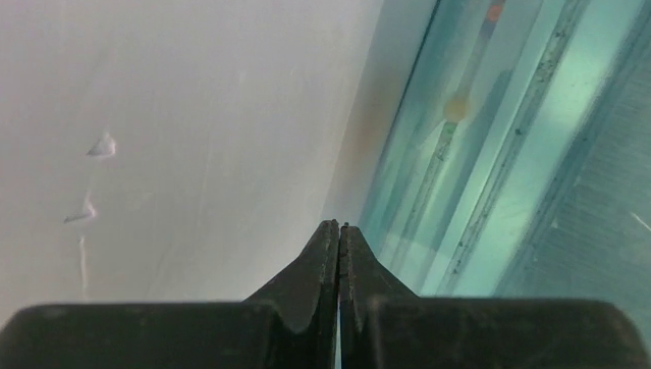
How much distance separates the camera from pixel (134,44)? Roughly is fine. 87 mm
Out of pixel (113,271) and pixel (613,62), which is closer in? Pixel (113,271)
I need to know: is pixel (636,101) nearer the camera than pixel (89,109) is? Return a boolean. False
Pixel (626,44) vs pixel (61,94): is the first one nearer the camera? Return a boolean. False
